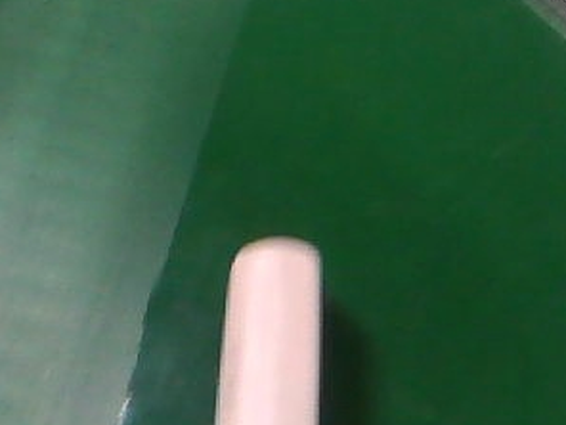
**I'd like the distance from the camera to the spot at (6,385). Round it.**
Approx. 44 cm.

**What's the camera depth reading for the spot at (450,52)? Round it.**
Approx. 53 cm.

**Taking depth into account, what's the distance between the spot at (83,408) and the spot at (444,90)? Round it.**
Approx. 25 cm.

**Range to the spot at (88,290)? Round it.**
Approx. 47 cm.

**Looking at this photo, what's the depth of the spot at (547,259)? Round it.**
Approx. 46 cm.

**Determine whether the spot at (83,408) is located at a distance greater than 100 cm from the camera.**
No.

